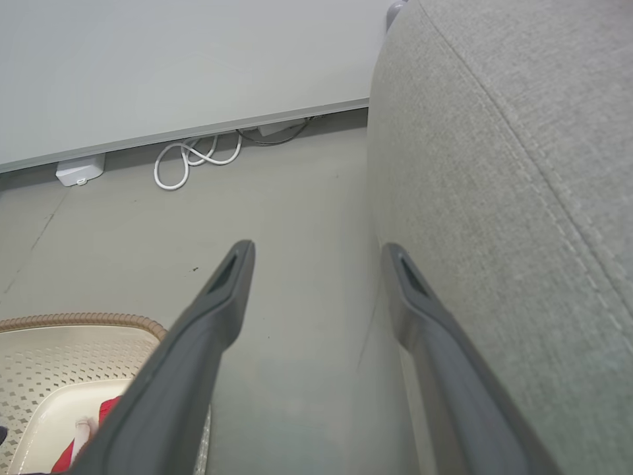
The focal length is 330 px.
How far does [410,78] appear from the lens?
0.225 meters

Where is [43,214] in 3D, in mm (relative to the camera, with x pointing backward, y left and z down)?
(-665, 575, -49)

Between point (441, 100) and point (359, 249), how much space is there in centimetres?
34.4

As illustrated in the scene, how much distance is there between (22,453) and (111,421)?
503 mm

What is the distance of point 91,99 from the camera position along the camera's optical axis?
581mm

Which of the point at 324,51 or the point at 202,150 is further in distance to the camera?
the point at 202,150

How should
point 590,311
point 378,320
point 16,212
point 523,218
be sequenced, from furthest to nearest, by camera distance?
point 16,212, point 378,320, point 523,218, point 590,311

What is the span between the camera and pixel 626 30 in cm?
13.5

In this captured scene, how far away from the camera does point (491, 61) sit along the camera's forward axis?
0.165m

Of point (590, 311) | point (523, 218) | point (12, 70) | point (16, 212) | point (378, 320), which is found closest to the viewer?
point (590, 311)

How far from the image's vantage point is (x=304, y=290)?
18.92 inches

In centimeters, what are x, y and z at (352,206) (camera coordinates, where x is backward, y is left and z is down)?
(-56.9, -6.3, -5.5)

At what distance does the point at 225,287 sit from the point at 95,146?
745 millimetres

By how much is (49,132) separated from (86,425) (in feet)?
1.827

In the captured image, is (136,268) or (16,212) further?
(16,212)

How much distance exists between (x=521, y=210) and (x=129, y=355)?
1.333ft

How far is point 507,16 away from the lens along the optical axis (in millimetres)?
179

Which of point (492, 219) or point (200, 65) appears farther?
point (200, 65)

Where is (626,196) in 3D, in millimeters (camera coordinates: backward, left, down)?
(-98, -100, -13)

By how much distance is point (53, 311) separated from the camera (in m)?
0.511

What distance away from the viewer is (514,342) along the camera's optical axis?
0.366 ft

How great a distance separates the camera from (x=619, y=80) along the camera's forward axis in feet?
0.395

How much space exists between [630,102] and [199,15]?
1.877ft
